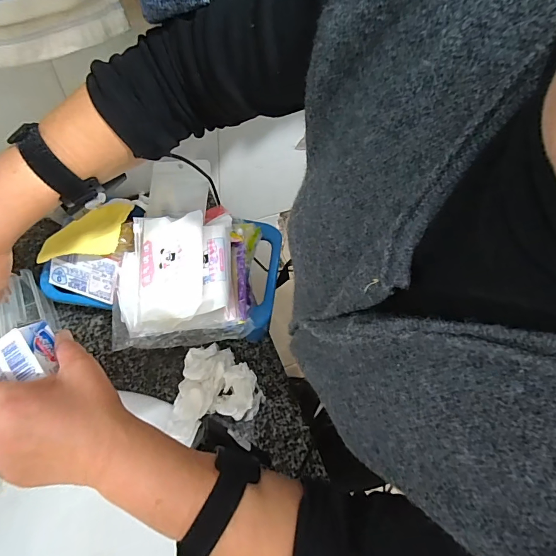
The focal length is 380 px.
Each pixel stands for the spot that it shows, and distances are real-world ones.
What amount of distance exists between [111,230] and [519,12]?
46.8 centimetres

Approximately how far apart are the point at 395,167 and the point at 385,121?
0.025m

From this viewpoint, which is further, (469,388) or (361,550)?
(361,550)

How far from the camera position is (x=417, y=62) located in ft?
0.580

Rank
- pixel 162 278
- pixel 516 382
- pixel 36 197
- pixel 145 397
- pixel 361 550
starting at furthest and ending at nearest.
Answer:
pixel 145 397 → pixel 162 278 → pixel 36 197 → pixel 361 550 → pixel 516 382

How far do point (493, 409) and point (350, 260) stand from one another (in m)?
0.116

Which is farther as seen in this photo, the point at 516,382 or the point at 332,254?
the point at 332,254

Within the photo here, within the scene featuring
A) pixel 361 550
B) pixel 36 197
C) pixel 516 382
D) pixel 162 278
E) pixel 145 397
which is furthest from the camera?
pixel 145 397

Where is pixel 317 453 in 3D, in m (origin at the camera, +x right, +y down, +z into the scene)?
(0.047, 0.218, 0.495)

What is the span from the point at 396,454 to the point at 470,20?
240 mm

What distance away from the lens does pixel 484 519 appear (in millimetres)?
191

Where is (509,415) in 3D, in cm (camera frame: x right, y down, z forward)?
(10.0, 5.9, 17.5)

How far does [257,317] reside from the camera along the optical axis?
1.705 feet

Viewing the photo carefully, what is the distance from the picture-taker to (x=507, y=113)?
153mm

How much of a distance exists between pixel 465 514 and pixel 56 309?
0.534m

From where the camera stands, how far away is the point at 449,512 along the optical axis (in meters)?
0.208

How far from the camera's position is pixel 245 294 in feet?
1.601

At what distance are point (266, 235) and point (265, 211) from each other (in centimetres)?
29.8

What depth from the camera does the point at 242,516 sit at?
0.273m

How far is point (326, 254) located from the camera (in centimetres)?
28.1

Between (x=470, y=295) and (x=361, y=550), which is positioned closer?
(x=470, y=295)

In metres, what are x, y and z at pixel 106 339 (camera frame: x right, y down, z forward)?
(-0.242, 0.085, 0.530)

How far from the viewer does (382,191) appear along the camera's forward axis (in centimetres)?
21.7
